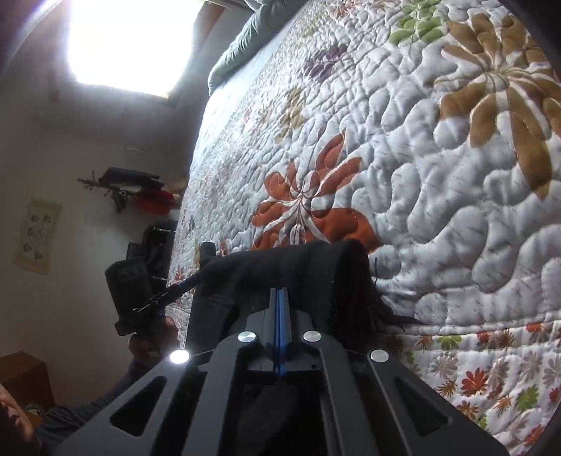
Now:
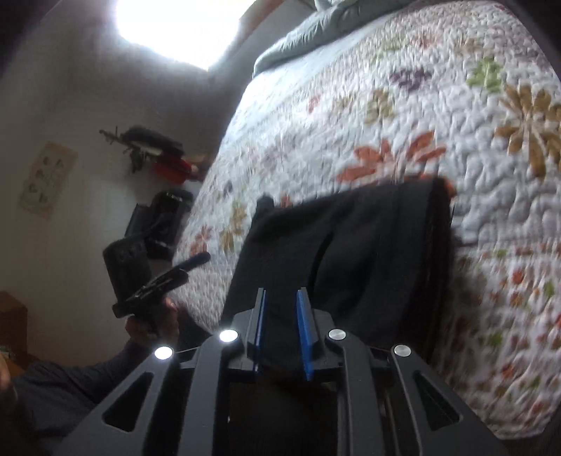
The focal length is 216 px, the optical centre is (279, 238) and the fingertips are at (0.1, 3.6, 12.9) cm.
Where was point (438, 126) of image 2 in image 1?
[350, 123]
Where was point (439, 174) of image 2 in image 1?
[352, 207]
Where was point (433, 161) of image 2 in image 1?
[344, 187]
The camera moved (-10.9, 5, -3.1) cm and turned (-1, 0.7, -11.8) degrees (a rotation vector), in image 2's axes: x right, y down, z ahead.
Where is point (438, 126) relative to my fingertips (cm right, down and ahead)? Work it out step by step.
Match in image 1: (350, 123)
Lens distortion: too large to triangulate
Estimated depth: about 16.8 cm
Right of the camera: about 17.8 cm
Down from the camera: about -12.7 cm
From the fingertips = (right, down, depth) - fingertips = (17.8, -12.7, 16.8) - (0.1, 3.6, 12.9) = (17.7, -16.3, 3.9) cm
Between the fingers? no
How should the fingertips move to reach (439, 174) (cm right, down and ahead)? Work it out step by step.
Match in image 1: (352, 207)
Lens distortion: too large to triangulate
Estimated depth: about 15.9 cm
Right of the camera: about 15.4 cm
Down from the camera: about -6.2 cm
From the fingertips = (right, down, depth) - fingertips = (15.4, -6.2, 15.9) - (0.1, 3.6, 12.9) = (15.3, -9.8, 3.0) cm
Between the fingers? no
